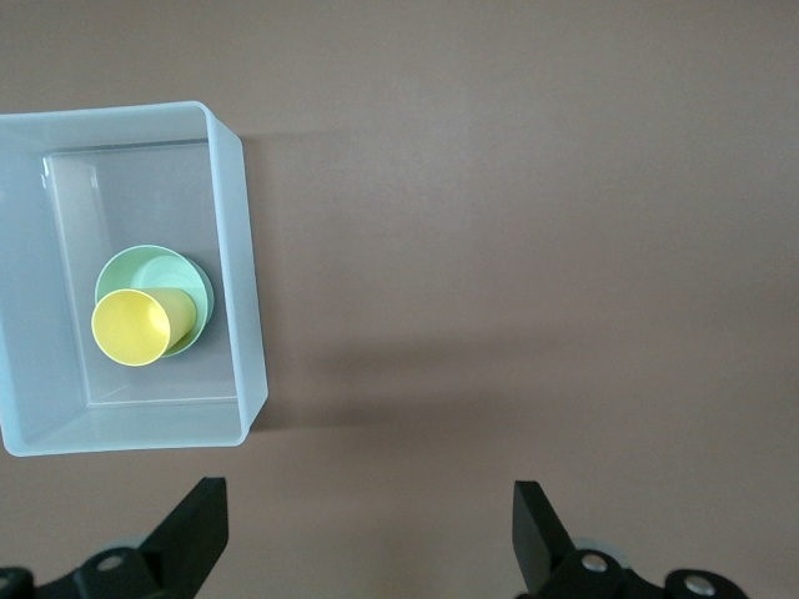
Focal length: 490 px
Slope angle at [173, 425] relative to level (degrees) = 87
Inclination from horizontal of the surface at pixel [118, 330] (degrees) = 33
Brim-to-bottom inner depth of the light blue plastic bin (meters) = 0.098
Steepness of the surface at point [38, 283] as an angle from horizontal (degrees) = 89
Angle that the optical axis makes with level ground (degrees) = 82
